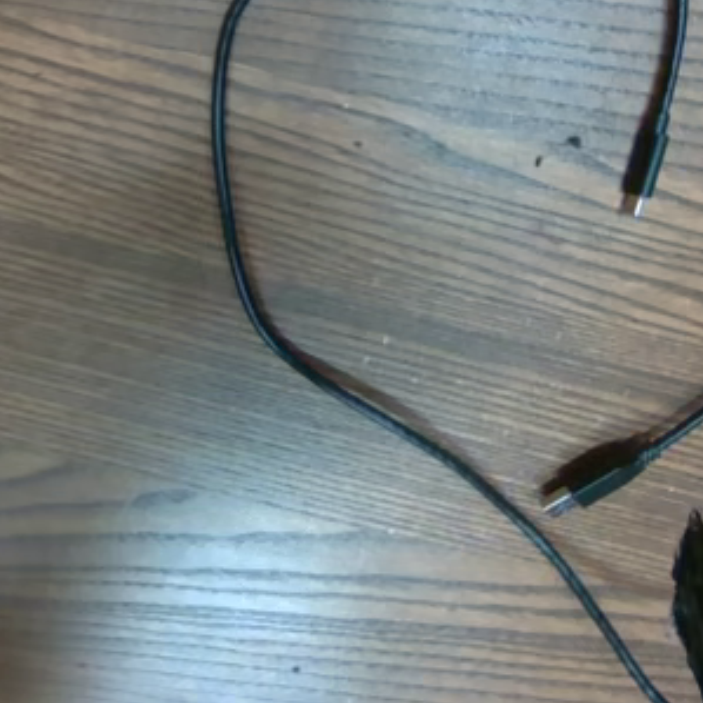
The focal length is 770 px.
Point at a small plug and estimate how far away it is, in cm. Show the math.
Location: (600, 473)
Edges: (545, 500), (646, 449)
Apparent size = sqrt((646 - 545)^2 + (500 - 449)^2) = 113 px
Physical size ≈ 4.3 cm
Depth = focal length * physical size / apparent size = 770 * 4.3 / 113 = 29.3 cm
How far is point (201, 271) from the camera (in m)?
0.287
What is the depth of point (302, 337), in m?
0.292
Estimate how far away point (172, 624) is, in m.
0.322
